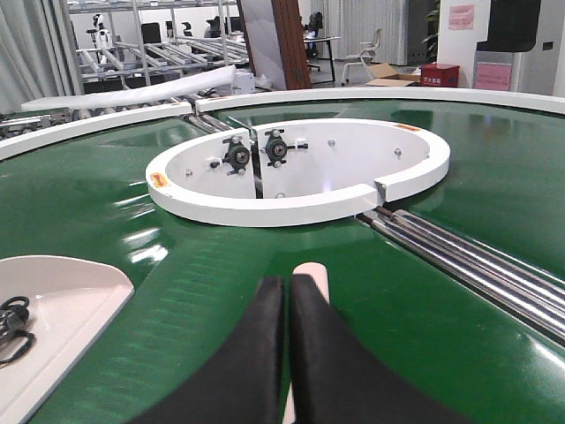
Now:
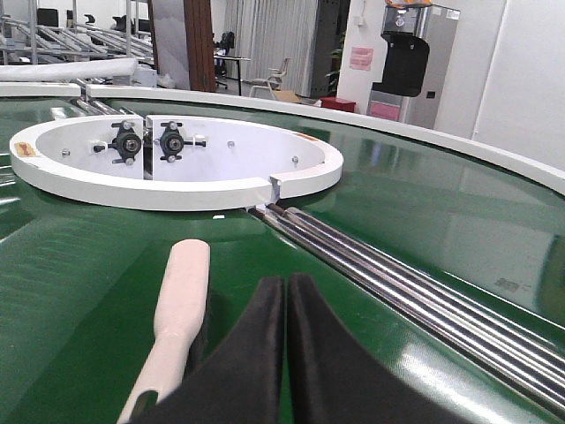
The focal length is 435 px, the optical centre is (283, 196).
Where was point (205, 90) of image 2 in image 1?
[300, 86]
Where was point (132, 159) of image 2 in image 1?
[243, 169]
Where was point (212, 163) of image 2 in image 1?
[315, 164]
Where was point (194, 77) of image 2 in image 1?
[288, 73]
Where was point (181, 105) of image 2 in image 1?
[280, 106]
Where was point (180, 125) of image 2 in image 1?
[282, 132]
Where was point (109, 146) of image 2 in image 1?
[223, 160]
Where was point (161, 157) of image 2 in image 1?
[268, 163]
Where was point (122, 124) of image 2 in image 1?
[231, 140]
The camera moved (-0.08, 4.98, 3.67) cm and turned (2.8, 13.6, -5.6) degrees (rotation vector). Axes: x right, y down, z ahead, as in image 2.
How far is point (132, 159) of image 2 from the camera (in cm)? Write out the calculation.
Same point in image 1: (243, 169)
Lens distortion: small
With the camera's turn undone = (243, 169) rotated by (-2.8, -13.6, 5.6) degrees = (137, 180)
Disparity in y = 180 - 159 = 21 px
Pixels from centre = 180 - 196 = -16 px
Depth = (focal length * move down - pixels from centre * move ahead) / disparity = (435 * 4.98 - (-16) * 3.67) / 21 = (2166.3 - (-58.72)) / 21 = 2225.02 / 21 = 106.0 cm
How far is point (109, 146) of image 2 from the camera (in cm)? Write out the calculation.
Same point in image 1: (223, 160)
Lens distortion: small
With the camera's turn undone = (223, 160) rotated by (-2.8, -13.6, 5.6) degrees = (116, 169)
Disparity in y = 169 - 146 = 23 px
Pixels from centre = 169 - 196 = -27 px
Depth = (focal length * move down - pixels from centre * move ahead) / disparity = (435 * 4.98 - (-27) * 3.67) / 23 = (2166.3 - (-99.09)) / 23 = 2265.39 / 23 = 98.5 cm
